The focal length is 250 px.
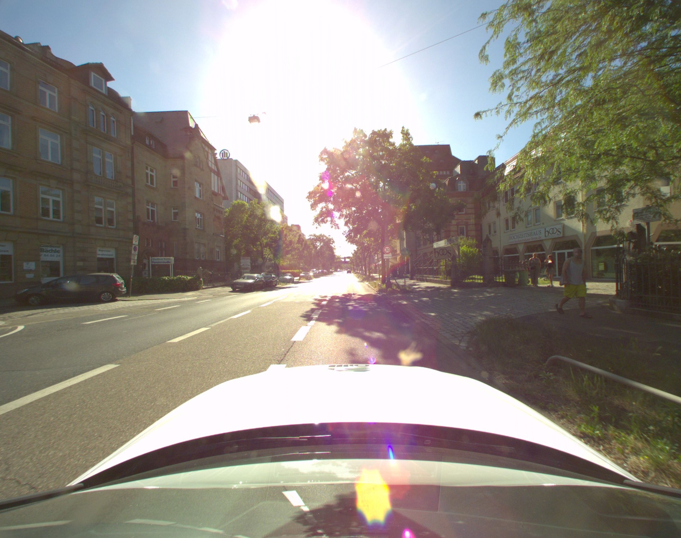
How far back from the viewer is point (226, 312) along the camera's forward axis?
1015 centimetres

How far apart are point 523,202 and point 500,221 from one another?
4.12 meters

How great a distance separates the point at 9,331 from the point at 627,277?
18021mm

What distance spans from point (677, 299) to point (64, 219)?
1189 inches

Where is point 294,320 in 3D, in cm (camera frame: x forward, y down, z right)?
(797, 164, -158)

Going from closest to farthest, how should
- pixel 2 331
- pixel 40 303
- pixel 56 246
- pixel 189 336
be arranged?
pixel 189 336 < pixel 2 331 < pixel 40 303 < pixel 56 246

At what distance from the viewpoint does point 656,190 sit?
498 centimetres

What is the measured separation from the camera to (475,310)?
8.02 m

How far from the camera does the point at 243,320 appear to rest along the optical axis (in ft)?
27.4

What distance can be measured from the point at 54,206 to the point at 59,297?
9.21m

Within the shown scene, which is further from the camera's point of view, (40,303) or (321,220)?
(321,220)

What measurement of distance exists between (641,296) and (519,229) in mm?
23202

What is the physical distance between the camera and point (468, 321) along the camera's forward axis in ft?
22.3

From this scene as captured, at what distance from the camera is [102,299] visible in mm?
14570

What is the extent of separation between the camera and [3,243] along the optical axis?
1529 cm

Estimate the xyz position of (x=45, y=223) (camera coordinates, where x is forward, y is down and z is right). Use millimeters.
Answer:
(17127, -2882, -20133)

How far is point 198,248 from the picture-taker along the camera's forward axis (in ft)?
96.6

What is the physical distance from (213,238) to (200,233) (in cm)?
297

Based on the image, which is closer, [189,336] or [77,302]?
[189,336]

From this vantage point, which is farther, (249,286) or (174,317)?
(249,286)

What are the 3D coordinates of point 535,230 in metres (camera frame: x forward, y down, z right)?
(24.00, -3.46, 17.87)

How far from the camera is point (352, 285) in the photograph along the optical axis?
25781 mm

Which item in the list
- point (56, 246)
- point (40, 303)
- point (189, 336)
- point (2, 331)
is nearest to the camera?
point (189, 336)
